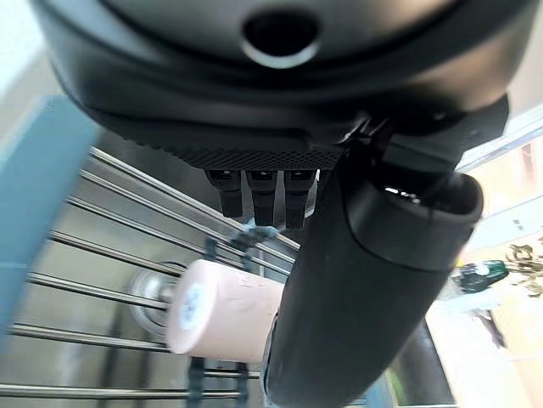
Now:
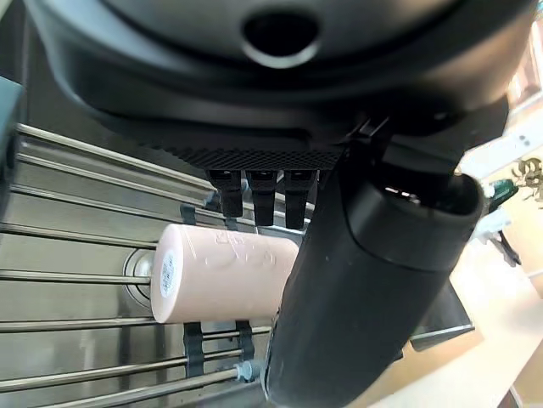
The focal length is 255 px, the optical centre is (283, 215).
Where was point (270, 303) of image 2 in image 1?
hidden
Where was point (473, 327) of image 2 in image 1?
[454, 403]
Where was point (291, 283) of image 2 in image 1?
on the gripper
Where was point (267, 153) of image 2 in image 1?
on the gripper
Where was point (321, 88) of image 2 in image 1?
on the gripper
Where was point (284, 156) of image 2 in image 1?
on the gripper
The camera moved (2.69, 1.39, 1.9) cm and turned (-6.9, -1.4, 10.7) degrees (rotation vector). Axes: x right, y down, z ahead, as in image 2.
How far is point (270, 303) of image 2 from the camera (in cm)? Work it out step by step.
Match in image 1: hidden, so can't triangulate
Depth ≈ 19.2 cm
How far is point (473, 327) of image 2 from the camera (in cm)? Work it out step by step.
Match in image 1: (454, 403)
Lens distortion: small
Without the rotation = (454, 403) rotated by (6.9, 1.4, -10.7) degrees = (479, 330)
Shift in x = 479 - 473 = 6 px, too small to triangulate
Depth ≈ 50.5 cm
